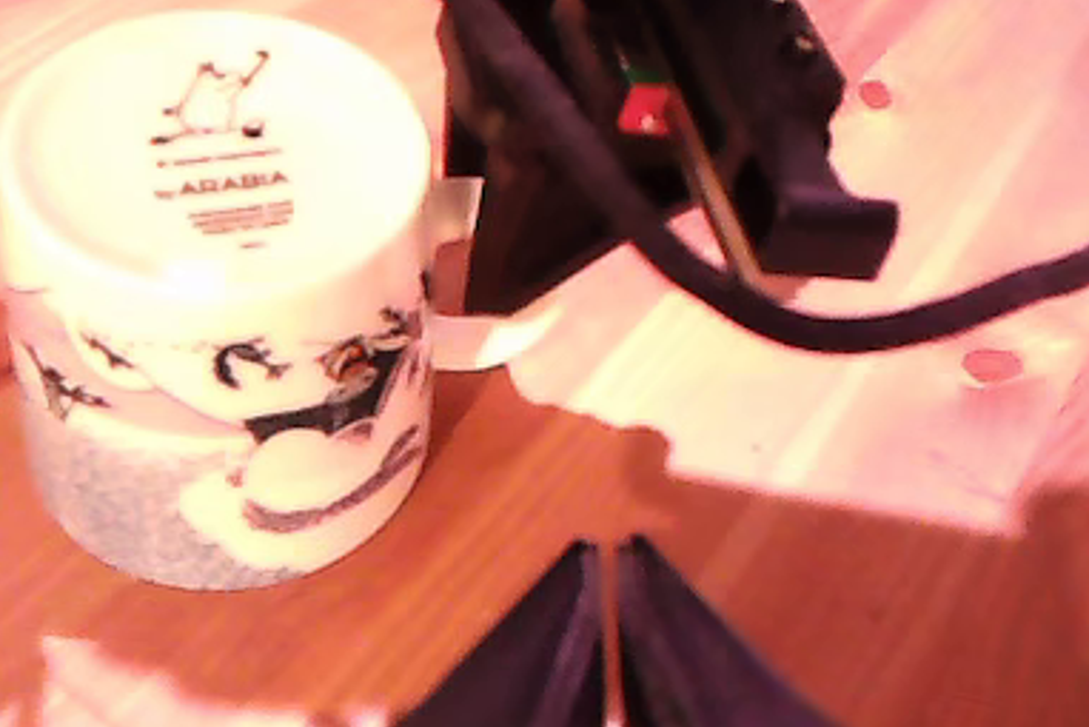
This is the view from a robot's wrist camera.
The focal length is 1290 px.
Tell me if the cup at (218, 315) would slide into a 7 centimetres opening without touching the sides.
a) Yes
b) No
b) No
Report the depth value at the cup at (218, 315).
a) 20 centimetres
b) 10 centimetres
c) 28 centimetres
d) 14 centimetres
a) 20 centimetres
